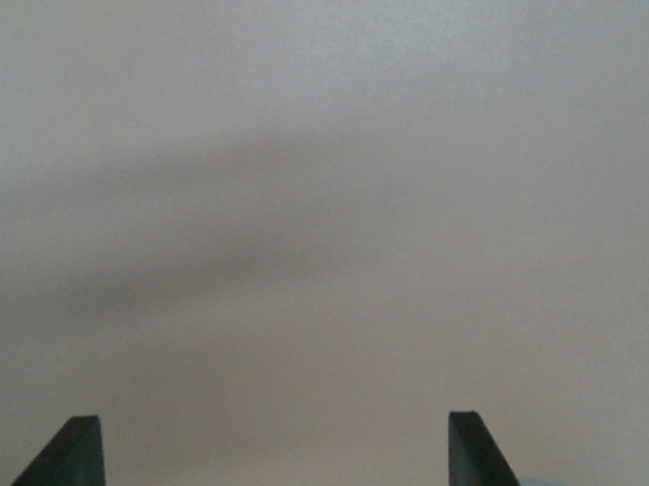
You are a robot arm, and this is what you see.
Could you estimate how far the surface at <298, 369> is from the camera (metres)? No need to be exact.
I'd say 0.62 metres.
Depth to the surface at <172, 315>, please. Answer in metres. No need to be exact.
It's 0.60 metres away.
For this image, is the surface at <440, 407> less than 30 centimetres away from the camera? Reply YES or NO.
NO.
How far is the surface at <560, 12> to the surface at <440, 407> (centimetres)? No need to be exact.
roughly 41 centimetres
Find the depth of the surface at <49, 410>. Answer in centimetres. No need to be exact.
I'd say 63 centimetres.
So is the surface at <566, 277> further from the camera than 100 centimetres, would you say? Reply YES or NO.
NO.
